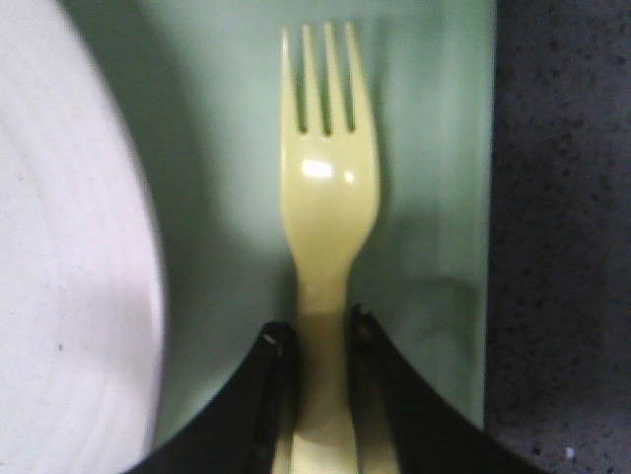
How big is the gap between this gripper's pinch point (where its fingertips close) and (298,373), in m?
0.008

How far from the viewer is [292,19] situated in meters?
0.118

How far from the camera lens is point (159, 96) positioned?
0.402ft

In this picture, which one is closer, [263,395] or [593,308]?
[263,395]

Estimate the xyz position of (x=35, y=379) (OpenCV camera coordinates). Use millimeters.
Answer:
(-75, 42, 133)

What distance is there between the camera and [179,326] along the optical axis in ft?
0.432

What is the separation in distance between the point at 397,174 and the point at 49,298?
0.097 meters

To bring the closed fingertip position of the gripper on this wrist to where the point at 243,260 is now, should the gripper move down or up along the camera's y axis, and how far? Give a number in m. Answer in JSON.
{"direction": "up", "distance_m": 0.023}

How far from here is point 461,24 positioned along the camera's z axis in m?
0.113

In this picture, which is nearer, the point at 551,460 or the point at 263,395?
the point at 263,395

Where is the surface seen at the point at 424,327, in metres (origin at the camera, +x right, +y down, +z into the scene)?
(0.029, 0.026, 0.126)

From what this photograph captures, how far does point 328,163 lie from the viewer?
114mm

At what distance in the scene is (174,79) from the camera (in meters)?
0.122

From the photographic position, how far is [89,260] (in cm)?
11.4

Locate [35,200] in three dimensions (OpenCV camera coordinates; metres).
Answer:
(-0.070, -0.006, 0.125)

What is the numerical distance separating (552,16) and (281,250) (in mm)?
87

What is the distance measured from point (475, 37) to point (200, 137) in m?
0.070

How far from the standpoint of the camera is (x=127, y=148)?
0.099m

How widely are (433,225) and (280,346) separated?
50 mm

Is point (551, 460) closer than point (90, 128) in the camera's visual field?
No

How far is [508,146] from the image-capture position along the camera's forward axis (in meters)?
0.121

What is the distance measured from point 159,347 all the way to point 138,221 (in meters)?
0.027

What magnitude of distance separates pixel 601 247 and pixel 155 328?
10.9cm

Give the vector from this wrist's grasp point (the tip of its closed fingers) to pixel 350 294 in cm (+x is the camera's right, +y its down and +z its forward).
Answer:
(0.7, -1.4, 1.0)

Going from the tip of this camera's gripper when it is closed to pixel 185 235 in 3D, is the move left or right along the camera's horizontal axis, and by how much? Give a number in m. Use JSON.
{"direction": "left", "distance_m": 0.036}

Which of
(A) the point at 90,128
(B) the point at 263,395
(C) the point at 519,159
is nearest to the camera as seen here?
(B) the point at 263,395

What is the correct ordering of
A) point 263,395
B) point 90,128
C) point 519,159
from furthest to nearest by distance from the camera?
point 519,159 > point 90,128 > point 263,395
